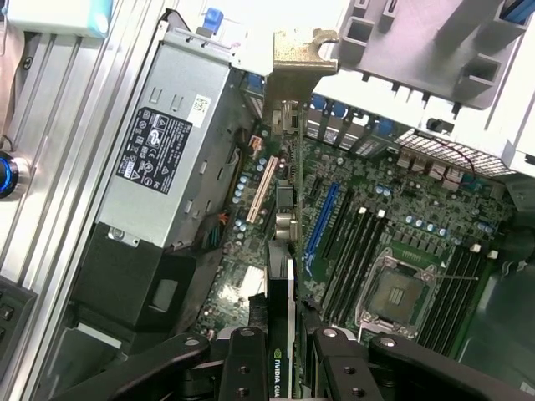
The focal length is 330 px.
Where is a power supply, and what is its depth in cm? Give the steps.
Location: (171, 164)
Opposite edges: (145, 240), (217, 44)
Apparent span = sqrt((217 - 145)**2 + (240 - 44)**2) = 209 px
True span ~ 17.5 cm
Distance from the camera = focal length * true span / apparent span = 330 * 17.5 / 209 = 27.6 cm
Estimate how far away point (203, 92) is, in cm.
27.5
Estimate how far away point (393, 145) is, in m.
0.37
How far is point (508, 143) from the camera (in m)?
0.25
